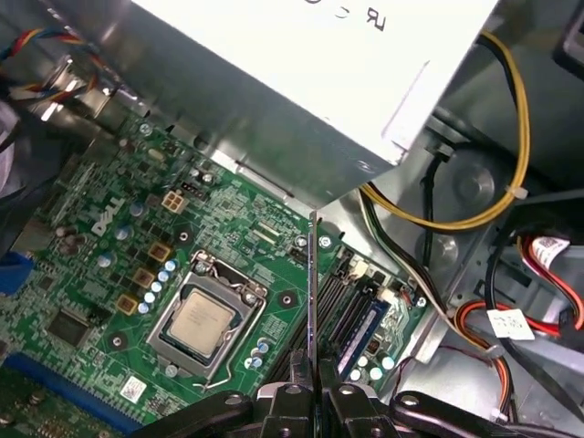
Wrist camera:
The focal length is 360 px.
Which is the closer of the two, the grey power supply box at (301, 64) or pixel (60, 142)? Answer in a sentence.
It's the grey power supply box at (301, 64).
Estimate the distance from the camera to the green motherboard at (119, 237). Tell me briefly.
About 21.7 cm from the camera.
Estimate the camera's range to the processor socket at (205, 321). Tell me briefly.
21.8 cm from the camera.
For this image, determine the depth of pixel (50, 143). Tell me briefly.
Depth: 15.8 cm.
